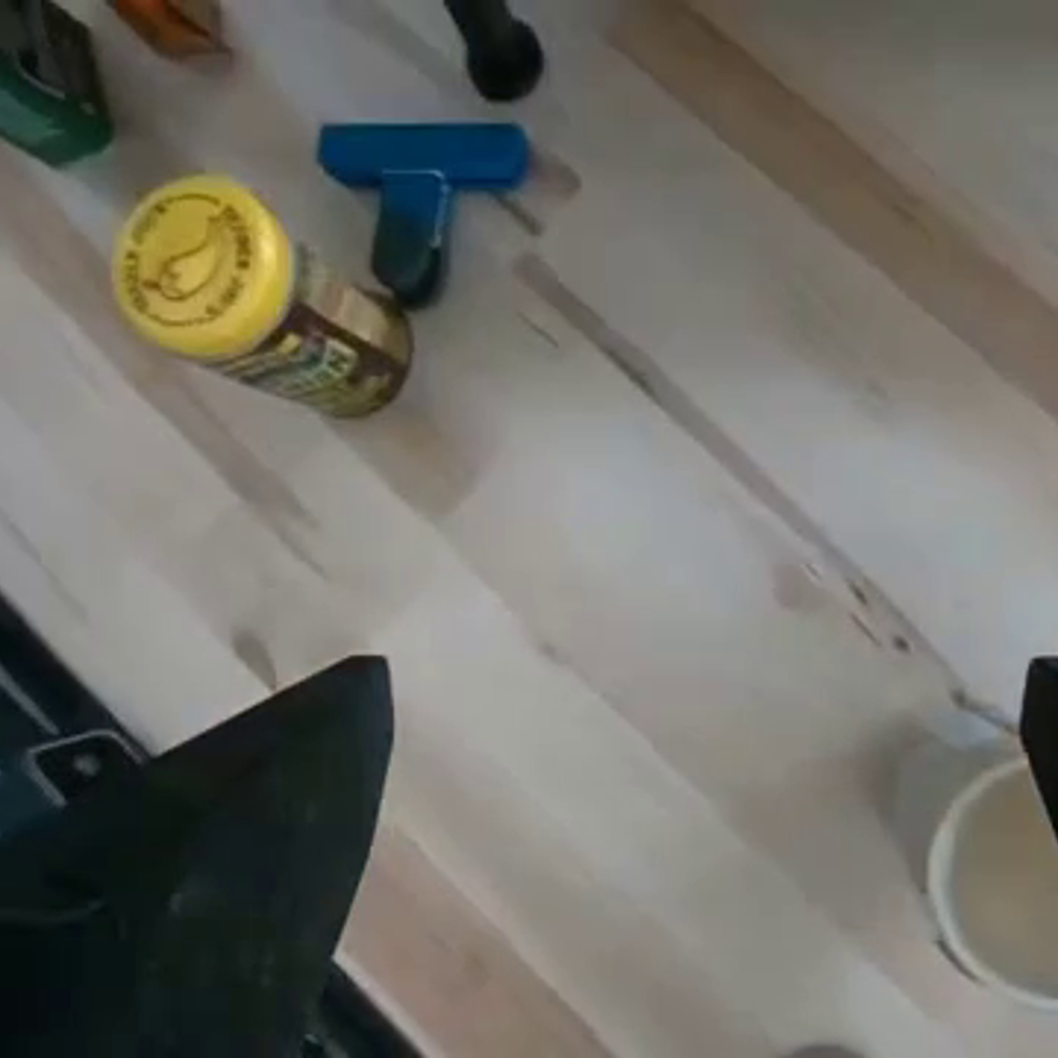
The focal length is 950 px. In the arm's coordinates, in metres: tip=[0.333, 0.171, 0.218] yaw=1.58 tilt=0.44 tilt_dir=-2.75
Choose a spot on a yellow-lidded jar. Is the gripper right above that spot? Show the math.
Yellow-lidded jar: at (230, 295)
Going straight down, the gripper lands at: (767, 619)
Gap right in the image ≈ -0.138 m
Gap up in the image ≈ 0.088 m
Image right, in the arm's axes = (cos(yaw), sin(yaw)) = (cos(1.58), sin(1.58)) = (-0.009, 1.000)
Image up, in the arm's axes = (-sin(yaw), cos(yaw)) = (-1.000, -0.009)
Move = gap right × image right + gap up × image up = -0.138 × (-0.009, 1.000) + 0.088 × (-1.000, -0.009) = (-0.087, -0.139) m
New position = tip + move = (0.333, 0.171) + (-0.087, -0.139) = (0.246, 0.032) m
Distance to move = √((-0.087)² + (-0.139)²) = 0.164 m
Lined up (within 0.02 m)? 0.164 ≥ 0.02, so no
